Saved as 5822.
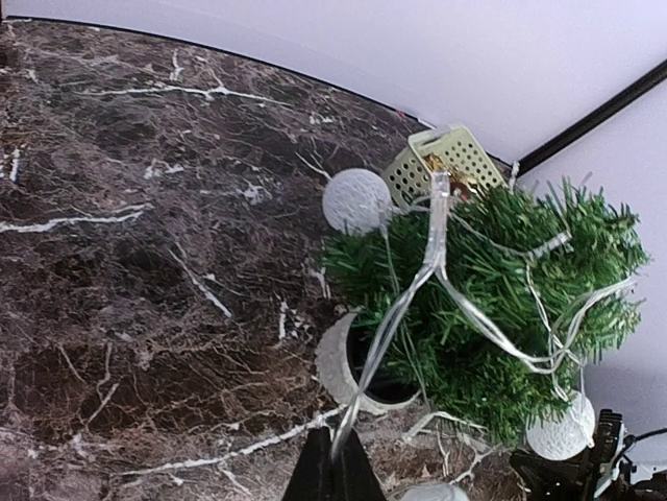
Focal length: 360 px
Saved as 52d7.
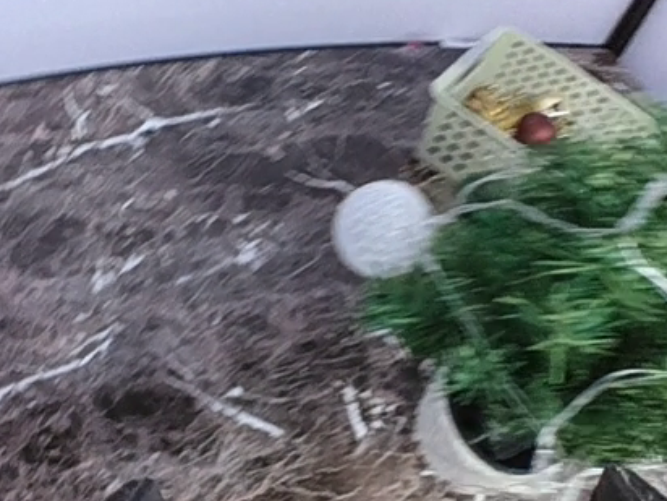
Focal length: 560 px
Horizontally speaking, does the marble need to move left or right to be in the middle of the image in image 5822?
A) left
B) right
B
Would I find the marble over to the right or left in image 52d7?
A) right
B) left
B
